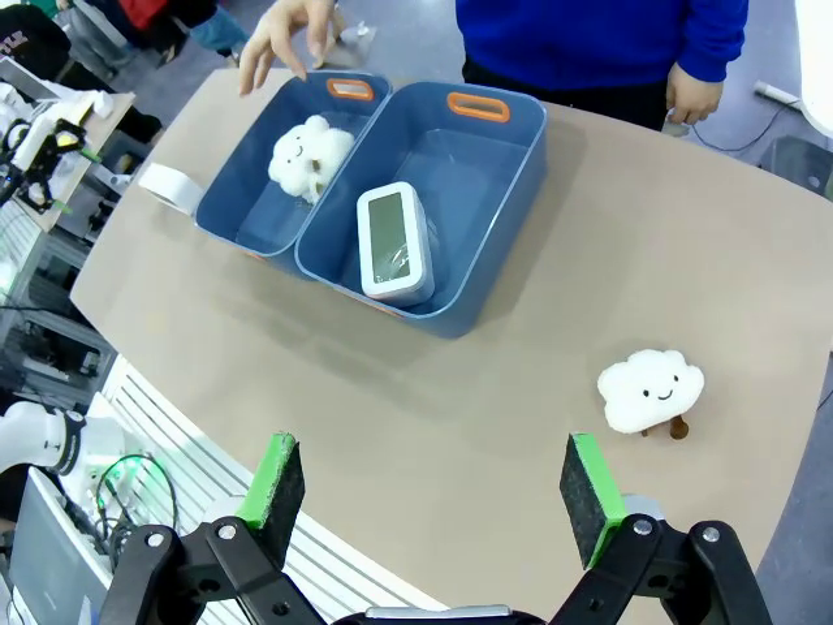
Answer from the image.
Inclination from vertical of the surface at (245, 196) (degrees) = 5
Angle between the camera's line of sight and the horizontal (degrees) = 62
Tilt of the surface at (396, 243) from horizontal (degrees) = 1
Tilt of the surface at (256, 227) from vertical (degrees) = 88
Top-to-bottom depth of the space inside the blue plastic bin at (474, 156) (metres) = 0.086
